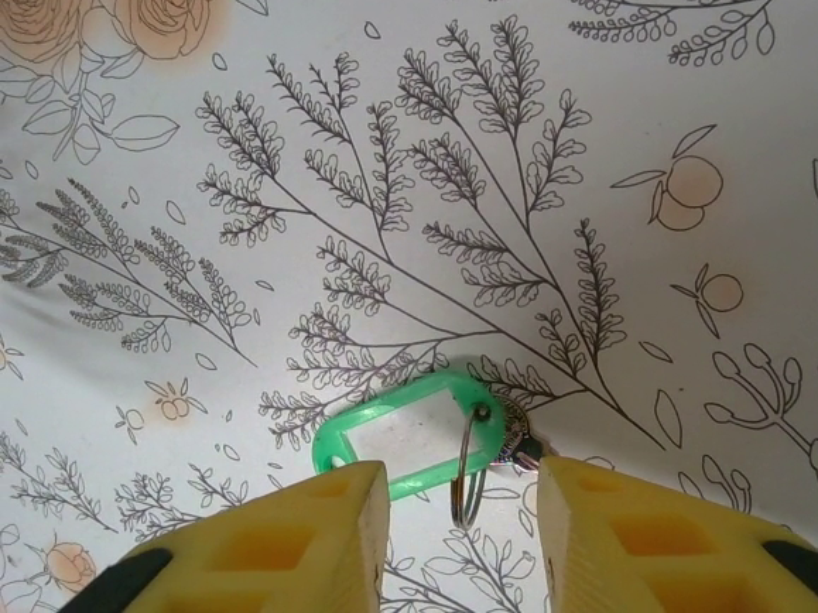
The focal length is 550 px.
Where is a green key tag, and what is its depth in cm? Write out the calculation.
Location: (425, 432)
Edge pixels: (391, 390), (427, 488)
Size in the image = √((427 - 391)² + (488 - 390)²) = 104 px
Actual size ≈ 2.3 cm
Depth = focal length · actual size / size in the image = 550 · 2.3 / 104 = 12.2 cm
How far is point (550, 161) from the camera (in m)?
0.104
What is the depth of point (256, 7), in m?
0.118
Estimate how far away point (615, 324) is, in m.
0.105
